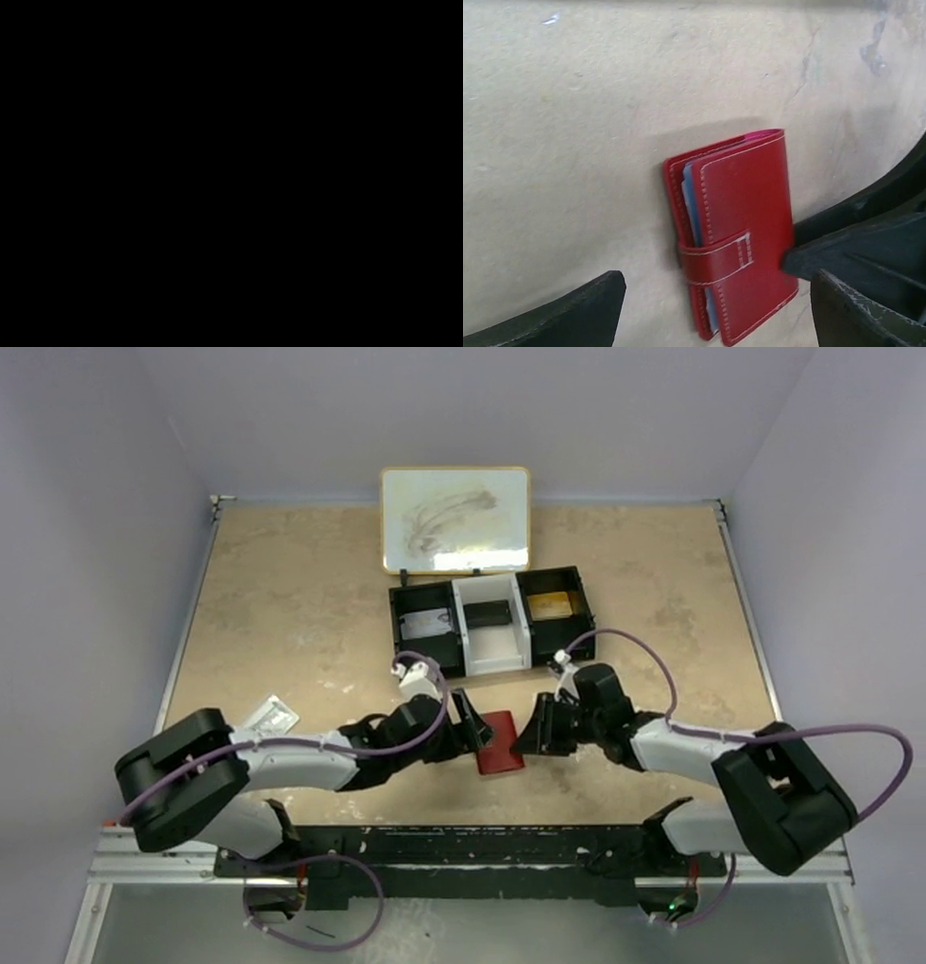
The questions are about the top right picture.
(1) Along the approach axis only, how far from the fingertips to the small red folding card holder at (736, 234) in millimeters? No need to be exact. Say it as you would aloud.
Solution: Thirty-six millimetres.
